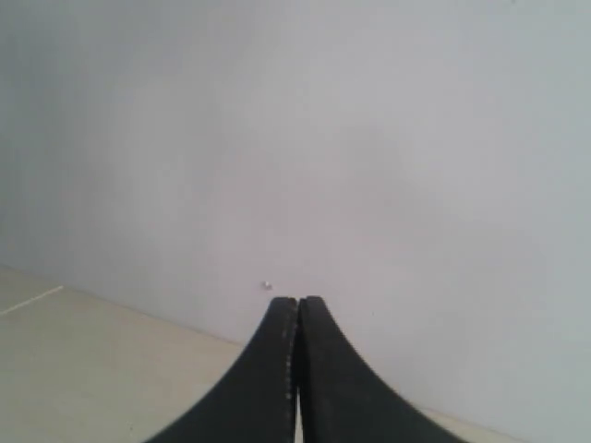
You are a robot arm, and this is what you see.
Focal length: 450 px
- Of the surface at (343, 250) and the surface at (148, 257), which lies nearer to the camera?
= surface at (343, 250)
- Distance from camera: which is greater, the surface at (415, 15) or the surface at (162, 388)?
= surface at (162, 388)
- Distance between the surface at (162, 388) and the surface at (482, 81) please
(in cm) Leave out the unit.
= 60.7
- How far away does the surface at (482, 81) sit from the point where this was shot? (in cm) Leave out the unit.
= 49.7
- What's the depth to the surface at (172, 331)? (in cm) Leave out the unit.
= 84.3
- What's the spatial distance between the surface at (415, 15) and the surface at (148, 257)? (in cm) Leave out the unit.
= 58.7
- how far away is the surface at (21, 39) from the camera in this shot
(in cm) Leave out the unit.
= 78.6
